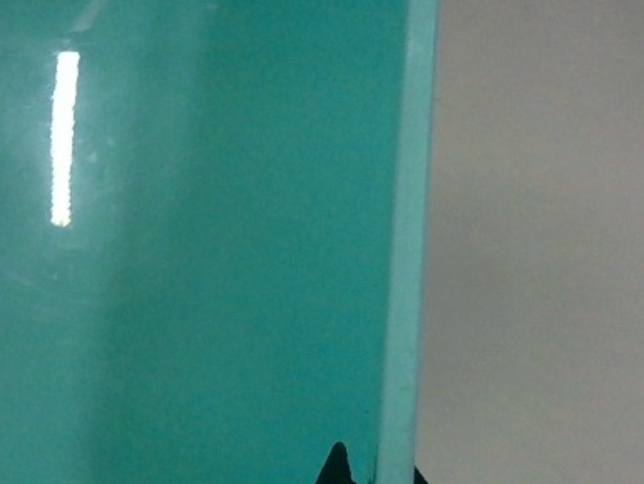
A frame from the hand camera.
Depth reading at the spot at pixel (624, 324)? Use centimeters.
30.5 cm
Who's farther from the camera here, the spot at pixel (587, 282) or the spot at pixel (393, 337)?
the spot at pixel (587, 282)
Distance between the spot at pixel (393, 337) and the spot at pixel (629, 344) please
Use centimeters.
25.0 cm
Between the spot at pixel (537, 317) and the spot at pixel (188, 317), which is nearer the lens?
the spot at pixel (188, 317)
